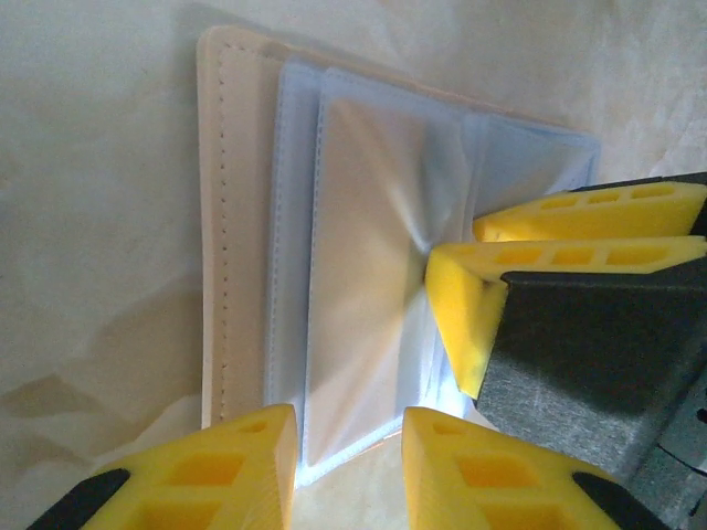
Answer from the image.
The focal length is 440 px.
To aim the arm at the card holder at (354, 277), jog it 1 millimetre to the right and 22 millimetres up.
For the fingertips to be even with the card holder at (354, 277), the arm must advance 27 millimetres.
